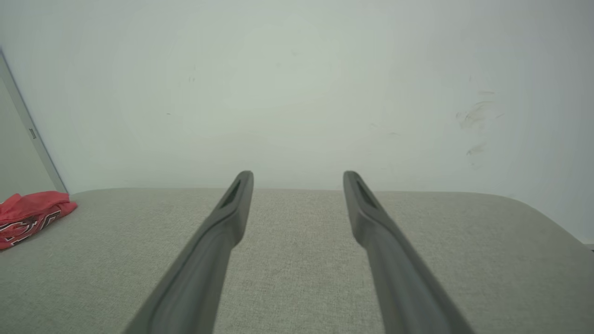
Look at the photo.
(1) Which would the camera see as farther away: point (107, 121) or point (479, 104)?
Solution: point (107, 121)
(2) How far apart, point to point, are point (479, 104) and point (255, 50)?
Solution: 570 mm
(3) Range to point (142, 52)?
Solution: 630 mm
